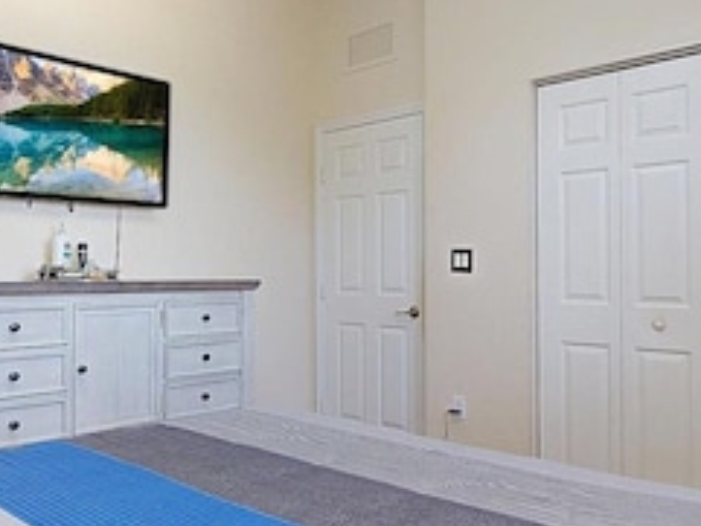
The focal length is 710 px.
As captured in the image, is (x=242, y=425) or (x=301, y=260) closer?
(x=242, y=425)

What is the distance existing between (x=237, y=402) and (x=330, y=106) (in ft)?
6.57

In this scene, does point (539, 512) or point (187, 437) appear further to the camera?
point (187, 437)

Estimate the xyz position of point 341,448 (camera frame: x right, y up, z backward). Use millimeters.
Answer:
(-31, -434, -1669)

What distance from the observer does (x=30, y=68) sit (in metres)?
3.19

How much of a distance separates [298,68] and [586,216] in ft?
6.97

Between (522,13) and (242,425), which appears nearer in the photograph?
(242,425)

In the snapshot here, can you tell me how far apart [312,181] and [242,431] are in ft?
9.64

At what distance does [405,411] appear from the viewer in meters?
4.06

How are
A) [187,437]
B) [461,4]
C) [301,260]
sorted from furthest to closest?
[301,260] > [461,4] > [187,437]

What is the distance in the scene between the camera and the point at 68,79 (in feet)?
10.9

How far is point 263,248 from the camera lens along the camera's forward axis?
14.1ft

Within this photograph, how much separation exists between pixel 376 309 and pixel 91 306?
1.77 metres

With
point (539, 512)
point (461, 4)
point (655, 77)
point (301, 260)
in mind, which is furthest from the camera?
point (301, 260)

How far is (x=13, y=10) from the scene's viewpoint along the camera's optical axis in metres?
3.15

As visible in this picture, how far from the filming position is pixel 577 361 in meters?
3.36

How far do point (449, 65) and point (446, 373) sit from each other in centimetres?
161

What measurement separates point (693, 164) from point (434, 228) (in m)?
1.27

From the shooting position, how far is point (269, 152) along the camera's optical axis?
4.35 meters

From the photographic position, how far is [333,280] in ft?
14.7

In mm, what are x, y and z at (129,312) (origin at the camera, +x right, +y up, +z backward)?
(-1012, -223, -3135)

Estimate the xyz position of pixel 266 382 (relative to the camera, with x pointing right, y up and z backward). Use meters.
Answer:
(-0.53, -0.72, -4.27)

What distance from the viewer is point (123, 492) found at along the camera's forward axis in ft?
4.25
